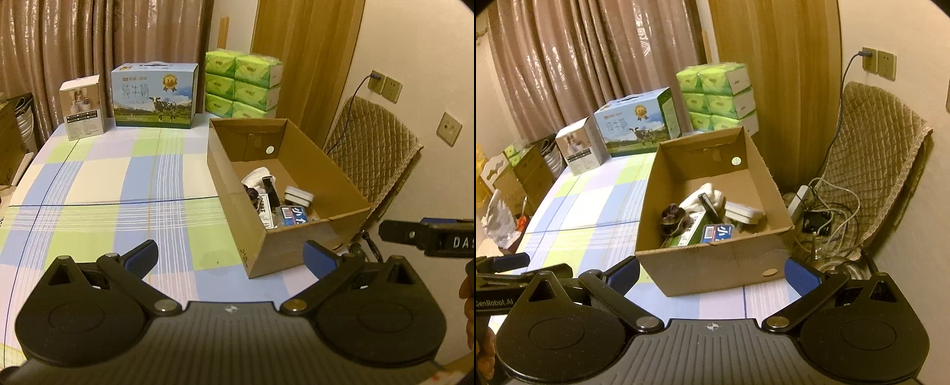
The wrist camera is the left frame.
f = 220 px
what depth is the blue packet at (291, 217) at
38.4 centimeters
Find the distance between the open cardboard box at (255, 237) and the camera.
29.7 centimeters
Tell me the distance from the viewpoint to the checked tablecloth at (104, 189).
45.7 centimeters
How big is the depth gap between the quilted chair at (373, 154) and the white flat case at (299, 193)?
27.8 centimeters
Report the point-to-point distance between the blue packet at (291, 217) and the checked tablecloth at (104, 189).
41.5 centimeters
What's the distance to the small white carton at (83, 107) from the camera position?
54.0 centimeters
